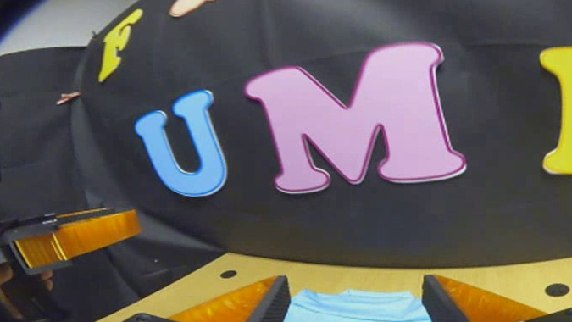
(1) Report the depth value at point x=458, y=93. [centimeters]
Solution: 34.9 cm.
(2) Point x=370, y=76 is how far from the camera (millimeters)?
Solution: 405 mm.
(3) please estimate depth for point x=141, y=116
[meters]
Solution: 0.657 m.
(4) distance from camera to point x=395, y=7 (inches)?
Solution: 13.5 in.
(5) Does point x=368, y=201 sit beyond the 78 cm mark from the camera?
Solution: No.
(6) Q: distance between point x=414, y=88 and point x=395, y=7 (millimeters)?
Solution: 160 mm.
